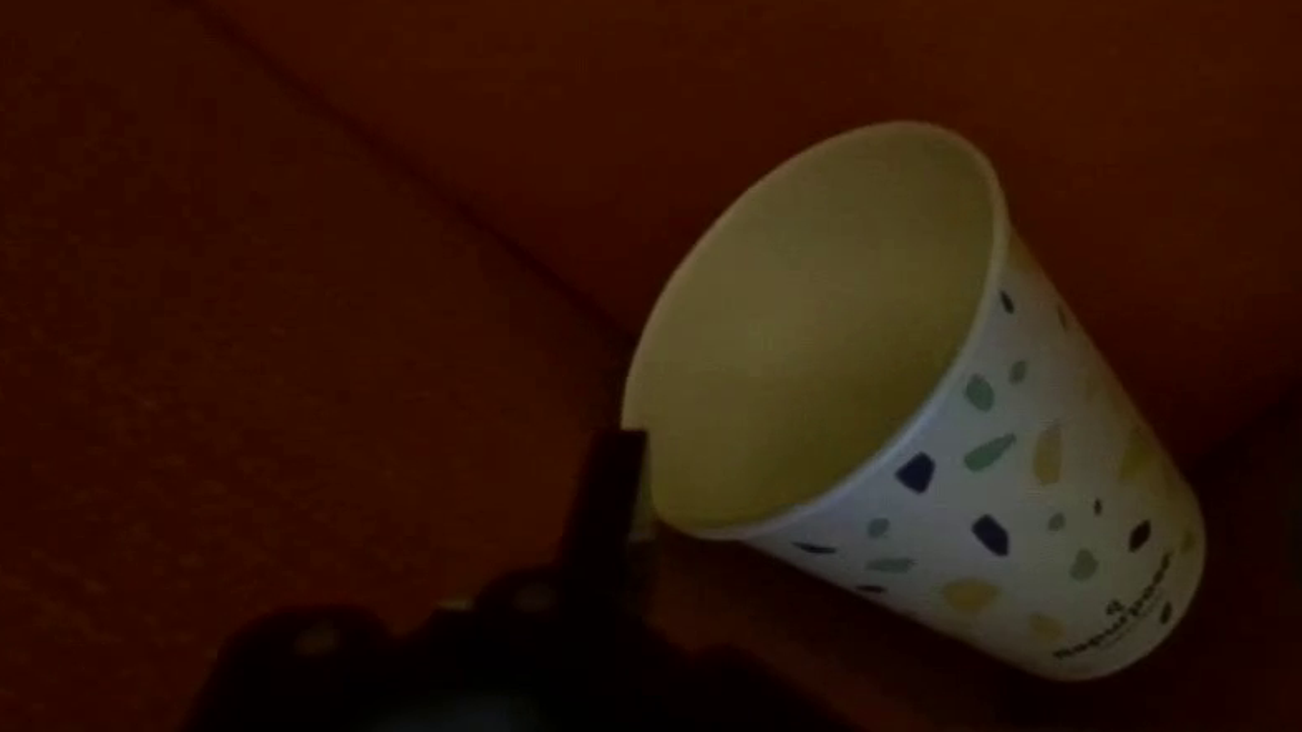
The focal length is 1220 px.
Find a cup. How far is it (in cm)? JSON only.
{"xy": [1065, 478], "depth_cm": 22.4}
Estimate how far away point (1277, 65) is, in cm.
26.4
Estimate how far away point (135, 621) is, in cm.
13.0
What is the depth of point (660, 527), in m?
0.23
